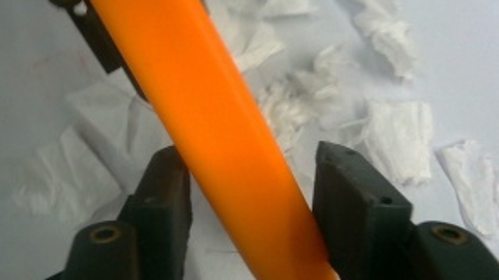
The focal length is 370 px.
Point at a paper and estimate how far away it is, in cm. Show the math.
Location: (467, 163)
Endpoints: (459, 142), (496, 237)
Size in pixels = sqrt((496 - 459)^2 + (237 - 142)^2) = 102 px
Physical size: about 5.7 cm
Depth = focal length * physical size / size in pixels = 370 * 5.7 / 102 = 20.7 cm
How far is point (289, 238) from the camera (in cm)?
8.5
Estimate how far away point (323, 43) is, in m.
0.223
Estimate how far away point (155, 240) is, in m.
0.072
